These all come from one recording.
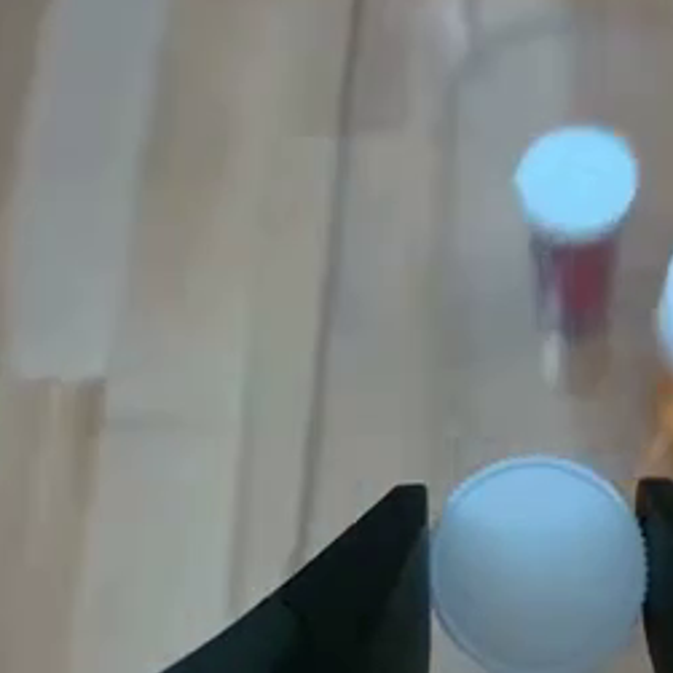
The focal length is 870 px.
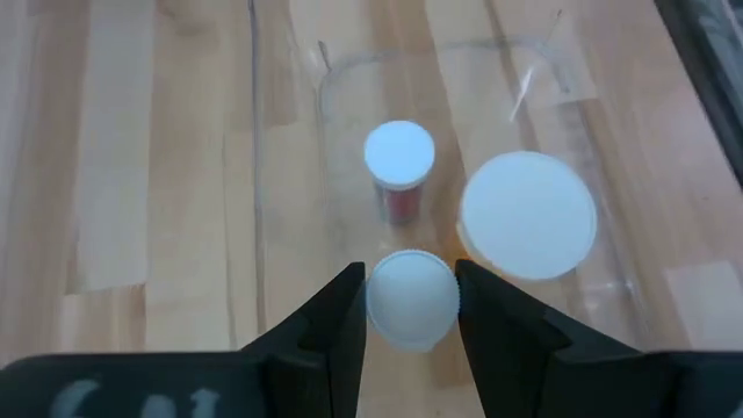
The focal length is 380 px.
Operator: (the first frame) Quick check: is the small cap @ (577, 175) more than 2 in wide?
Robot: No
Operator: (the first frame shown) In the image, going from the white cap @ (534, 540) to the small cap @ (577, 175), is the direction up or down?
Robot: up
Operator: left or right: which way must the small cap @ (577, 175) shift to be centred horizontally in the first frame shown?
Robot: left
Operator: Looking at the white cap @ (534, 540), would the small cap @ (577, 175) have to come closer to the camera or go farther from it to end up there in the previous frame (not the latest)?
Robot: closer
